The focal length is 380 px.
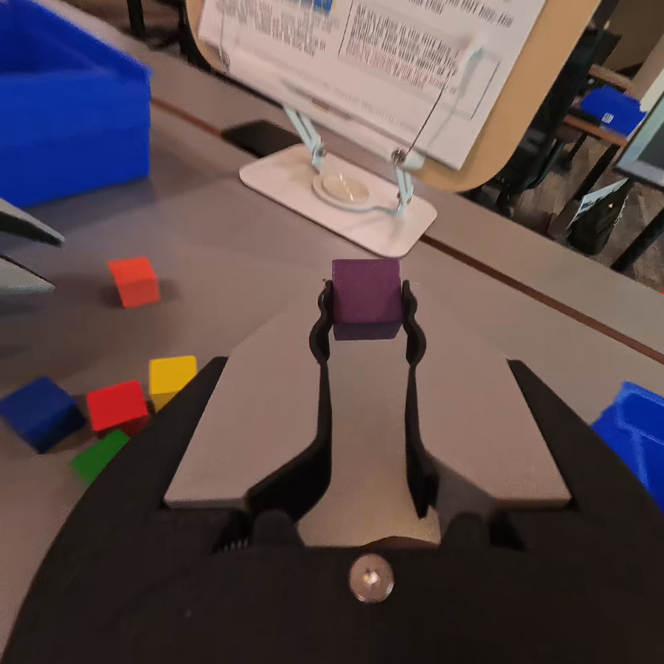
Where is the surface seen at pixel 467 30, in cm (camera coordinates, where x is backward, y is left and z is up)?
(-25.2, -9.8, 21.6)

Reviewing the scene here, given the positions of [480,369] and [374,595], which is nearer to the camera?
[374,595]

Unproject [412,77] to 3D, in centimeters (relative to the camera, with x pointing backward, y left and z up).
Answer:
(-28.1, -6.5, 20.0)

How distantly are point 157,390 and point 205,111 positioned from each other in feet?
1.608

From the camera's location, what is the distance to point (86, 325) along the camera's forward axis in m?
0.283

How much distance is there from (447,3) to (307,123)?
0.230 meters

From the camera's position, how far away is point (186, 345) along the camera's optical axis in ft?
0.942

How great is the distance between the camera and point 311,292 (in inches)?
13.85

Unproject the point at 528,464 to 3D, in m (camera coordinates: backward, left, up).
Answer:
(-0.066, -0.037, -0.024)

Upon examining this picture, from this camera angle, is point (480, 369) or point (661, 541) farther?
point (480, 369)

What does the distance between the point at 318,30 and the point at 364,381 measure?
11.46 inches

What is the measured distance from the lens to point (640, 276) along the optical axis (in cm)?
217.7

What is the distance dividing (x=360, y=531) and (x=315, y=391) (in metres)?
0.174

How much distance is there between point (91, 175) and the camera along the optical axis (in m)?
0.369

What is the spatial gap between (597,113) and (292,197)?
2092mm

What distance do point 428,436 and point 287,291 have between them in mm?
284

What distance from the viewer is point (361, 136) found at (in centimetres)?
30.7

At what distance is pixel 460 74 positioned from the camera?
0.264 m

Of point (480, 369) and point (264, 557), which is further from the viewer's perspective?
point (480, 369)

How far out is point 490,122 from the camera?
10.60 inches

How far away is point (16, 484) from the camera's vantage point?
0.213 meters
